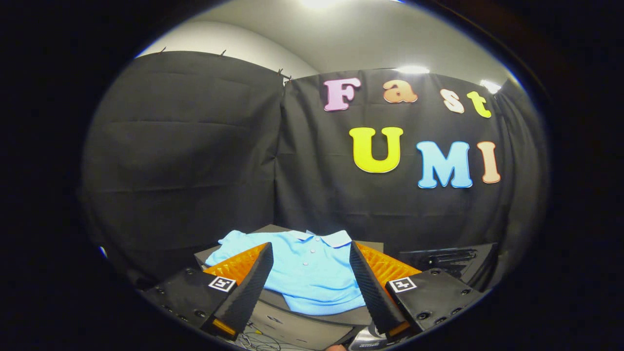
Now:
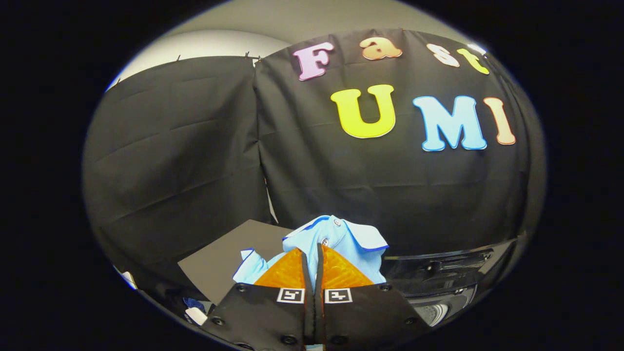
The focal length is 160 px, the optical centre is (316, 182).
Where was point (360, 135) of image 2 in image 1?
[368, 170]
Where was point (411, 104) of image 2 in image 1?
[414, 147]
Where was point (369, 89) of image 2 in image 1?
[383, 130]
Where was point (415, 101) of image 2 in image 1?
[418, 145]
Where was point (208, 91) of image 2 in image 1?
[243, 97]
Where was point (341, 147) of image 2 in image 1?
[349, 178]
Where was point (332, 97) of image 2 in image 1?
[350, 132]
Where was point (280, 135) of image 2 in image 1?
[296, 157]
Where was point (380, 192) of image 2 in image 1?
[377, 220]
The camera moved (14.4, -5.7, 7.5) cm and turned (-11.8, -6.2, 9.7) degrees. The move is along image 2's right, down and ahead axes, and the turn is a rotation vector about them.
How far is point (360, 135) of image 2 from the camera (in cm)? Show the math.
Match in image 1: (368, 170)
Lens distortion: too large to triangulate
Depth ≈ 75.4 cm
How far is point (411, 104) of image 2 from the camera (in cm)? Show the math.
Match in image 1: (414, 147)
Lens distortion: too large to triangulate
Depth ≈ 57.0 cm
